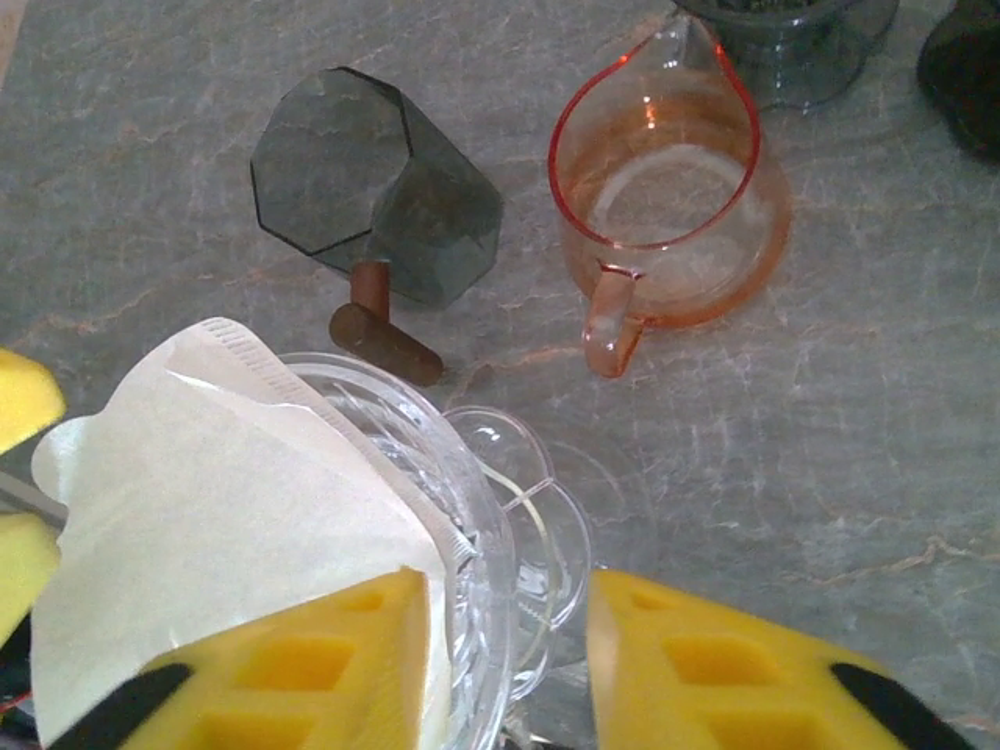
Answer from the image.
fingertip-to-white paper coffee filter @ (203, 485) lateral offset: Left: 63 mm.
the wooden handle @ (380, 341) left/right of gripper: Left.
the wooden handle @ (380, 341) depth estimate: 257 mm.
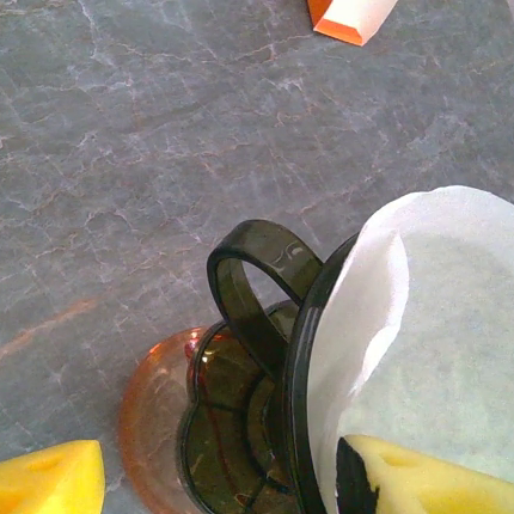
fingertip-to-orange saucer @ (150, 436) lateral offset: Left: 35 mm.
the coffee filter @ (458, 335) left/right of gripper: Right.
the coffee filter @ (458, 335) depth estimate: 137 mm.
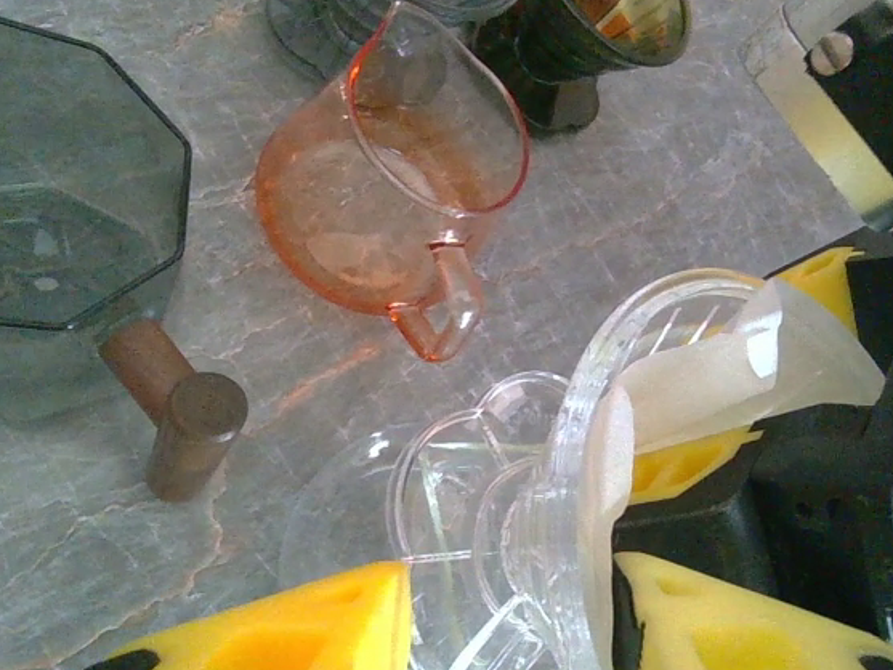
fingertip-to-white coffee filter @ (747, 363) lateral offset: Right: 48 mm.
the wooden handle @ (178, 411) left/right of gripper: Left.
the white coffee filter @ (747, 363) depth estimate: 125 mm.
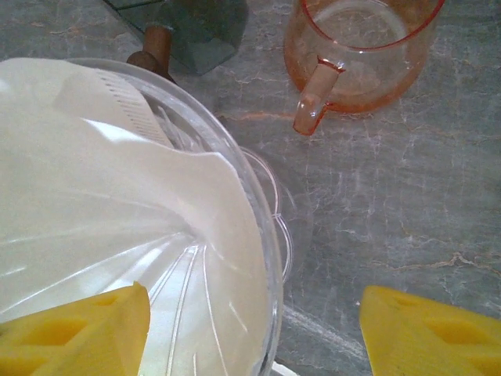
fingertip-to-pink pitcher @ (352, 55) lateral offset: Right: 52 mm.
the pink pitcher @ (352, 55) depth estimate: 162 mm.
